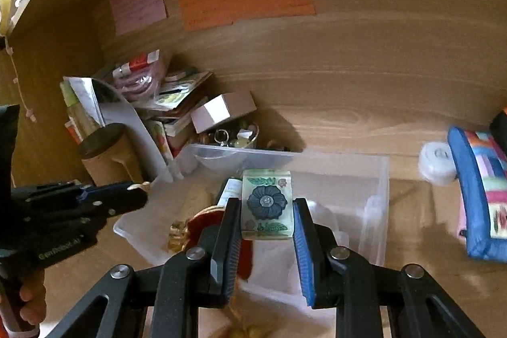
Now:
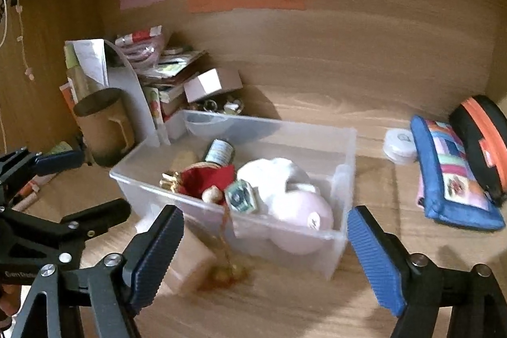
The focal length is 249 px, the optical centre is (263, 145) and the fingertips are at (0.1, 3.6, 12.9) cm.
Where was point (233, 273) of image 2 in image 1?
[252, 334]
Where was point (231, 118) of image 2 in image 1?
[243, 152]
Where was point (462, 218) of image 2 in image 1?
out of view
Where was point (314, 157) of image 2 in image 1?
[341, 188]
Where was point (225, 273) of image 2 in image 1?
[242, 335]
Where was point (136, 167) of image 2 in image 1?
[143, 216]
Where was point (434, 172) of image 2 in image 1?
[478, 201]
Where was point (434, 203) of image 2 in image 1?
[479, 243]
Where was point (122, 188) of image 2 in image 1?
[129, 241]
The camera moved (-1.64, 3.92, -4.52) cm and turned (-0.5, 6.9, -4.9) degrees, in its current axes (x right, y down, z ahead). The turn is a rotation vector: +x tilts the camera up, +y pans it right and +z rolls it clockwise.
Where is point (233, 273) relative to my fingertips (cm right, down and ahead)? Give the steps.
In image 1: (252, 334)
Lens distortion: too large to triangulate
Estimated depth ≈ 21.0 cm
Right of the camera ≈ -2.8 cm
Down from the camera ≈ 12.0 cm
Offset = (right, down, depth) − fingertips = (-2.8, 12.0, 21.0) − (0.1, 3.6, 12.9) = (-2.9, 8.4, 8.1) cm
Is that point where the fingertips would close? no
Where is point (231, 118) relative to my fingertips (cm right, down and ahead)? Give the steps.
In image 1: (243, 152)
Lens distortion: small
With the camera's turn undone = (243, 152) rotated by (0.5, -6.9, 4.9) degrees = (212, 147)
Parallax in y = 147 − 118 = 29 px
Pixels from centre = 147 − 145 = 2 px
Depth = (focal length × move down − pixels from centre × move ahead) ÷ parallax = (249 × 3.92 − 2 × (-4.52)) ÷ 29 = (976.08 − (-9.04)) ÷ 29 = 985.12 ÷ 29 = 34.0 cm
Right of the camera = (x − centre x) × depth ÷ focal length = (231 − 263) × 34.0 ÷ 249 = -4.4 cm
Down from the camera = (y − centre y) × depth ÷ focal length = (118 − 145) × 34.0 ÷ 249 = -3.7 cm
Offset = (right, down, depth) − fingertips = (-4.4, -3.7, 34.0) − (0.1, 3.6, 12.9) = (-4.5, -7.3, 21.1) cm
Is that point where the fingertips would close? no
